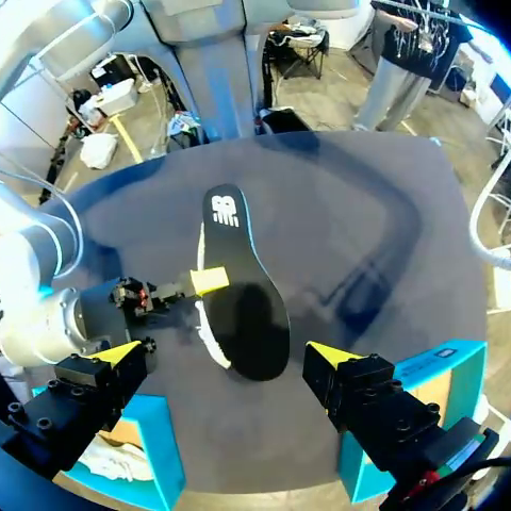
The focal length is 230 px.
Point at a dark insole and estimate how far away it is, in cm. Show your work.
Pixel: (246, 314)
Opposite edges: (204, 297), (267, 274)
Size in pixels = √((267 - 204)² + (297 - 274)²) = 67 px
Physical size ≈ 7.5 cm
Depth = focal length × physical size / size in pixels = 230 × 7.5 / 67 = 25.7 cm
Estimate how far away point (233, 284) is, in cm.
25.0
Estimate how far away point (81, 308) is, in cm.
22.7
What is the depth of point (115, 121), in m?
1.802
